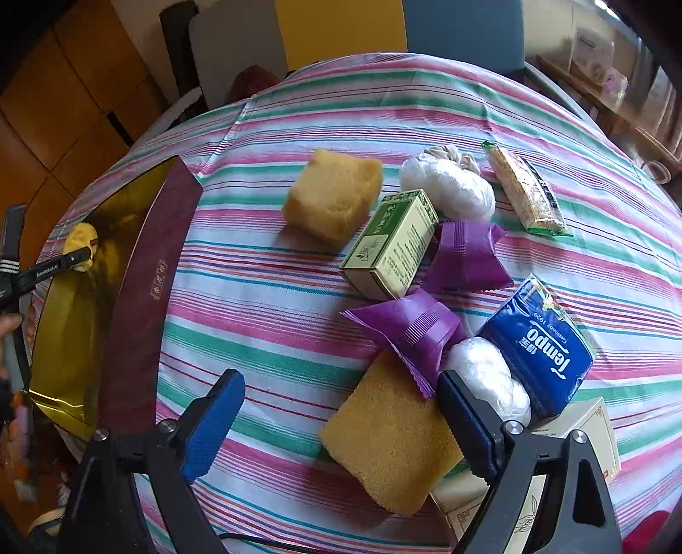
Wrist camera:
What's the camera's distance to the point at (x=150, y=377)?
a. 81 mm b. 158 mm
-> b
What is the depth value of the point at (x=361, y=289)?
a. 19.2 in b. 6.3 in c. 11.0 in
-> b
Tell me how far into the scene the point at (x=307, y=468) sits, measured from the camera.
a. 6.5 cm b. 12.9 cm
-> b
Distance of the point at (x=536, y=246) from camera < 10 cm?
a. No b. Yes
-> a
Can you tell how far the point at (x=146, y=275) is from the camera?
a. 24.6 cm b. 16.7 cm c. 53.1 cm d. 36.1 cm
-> b
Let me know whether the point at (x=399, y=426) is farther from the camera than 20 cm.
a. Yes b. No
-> b
